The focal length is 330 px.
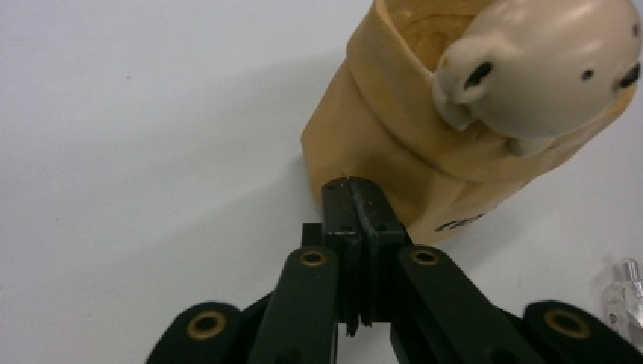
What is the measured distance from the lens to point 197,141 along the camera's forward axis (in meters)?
0.143

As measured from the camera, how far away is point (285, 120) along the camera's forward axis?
158 mm

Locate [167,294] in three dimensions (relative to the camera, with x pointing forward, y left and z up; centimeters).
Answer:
(11.1, 5.2, -3.9)

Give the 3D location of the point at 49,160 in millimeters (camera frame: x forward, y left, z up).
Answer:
(127, 105, 8)

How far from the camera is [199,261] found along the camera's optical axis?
11.9 centimetres

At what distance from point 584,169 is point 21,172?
26.5 centimetres

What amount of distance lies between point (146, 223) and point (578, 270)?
18.5 cm

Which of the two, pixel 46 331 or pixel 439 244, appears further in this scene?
pixel 439 244

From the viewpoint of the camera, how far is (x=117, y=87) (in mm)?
150

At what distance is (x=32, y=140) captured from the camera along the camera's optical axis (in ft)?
0.424

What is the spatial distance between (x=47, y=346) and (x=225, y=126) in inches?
3.89

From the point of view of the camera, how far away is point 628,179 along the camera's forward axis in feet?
0.598

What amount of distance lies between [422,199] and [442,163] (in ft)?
0.043

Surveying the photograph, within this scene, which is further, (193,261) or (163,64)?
(163,64)

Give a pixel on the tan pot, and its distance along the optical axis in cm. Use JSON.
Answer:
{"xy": [395, 152], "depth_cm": 8.0}

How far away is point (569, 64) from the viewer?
1.86 inches

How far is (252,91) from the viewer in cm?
16.3

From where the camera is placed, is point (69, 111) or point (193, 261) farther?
point (69, 111)
